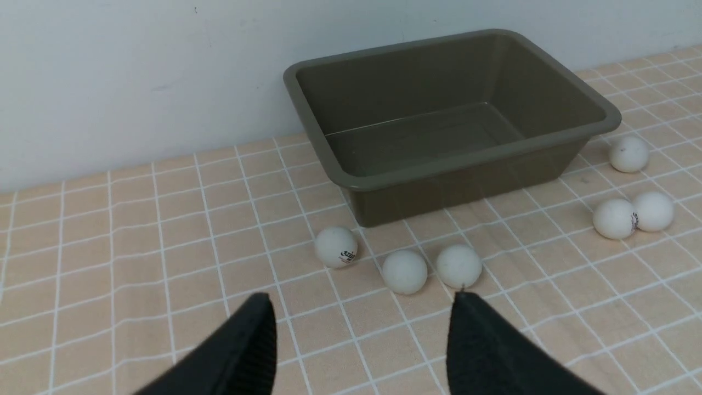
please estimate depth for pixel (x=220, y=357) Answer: 85 mm
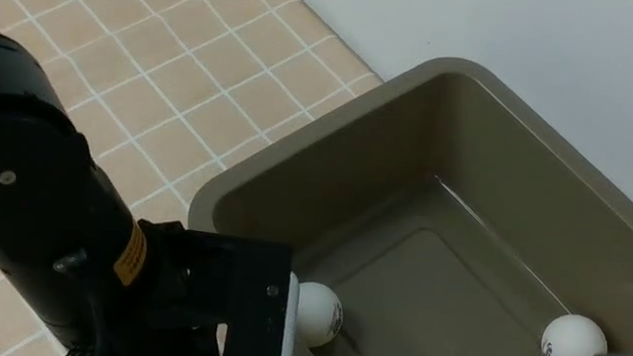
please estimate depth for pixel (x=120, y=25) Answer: 714 mm
